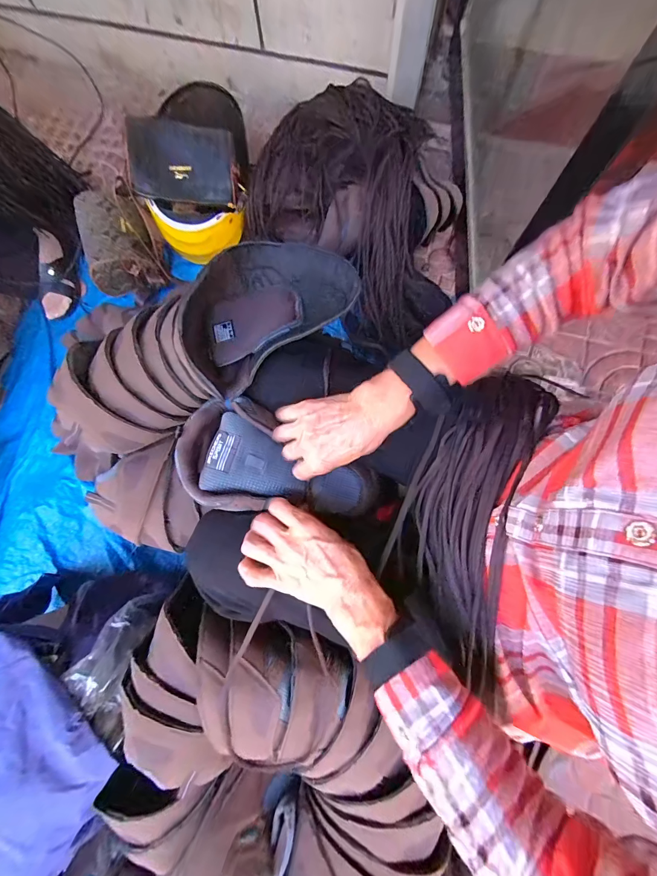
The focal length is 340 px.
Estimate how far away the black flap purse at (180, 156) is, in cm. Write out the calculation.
Endpoints: (128, 162), (235, 162)
Physical size ≈ 22.4 cm
Apparent size = 235 - 128 = 107 px
Depth = focal length * physical size / apparent size = 340 * 22.4 / 107 = 71.2 cm
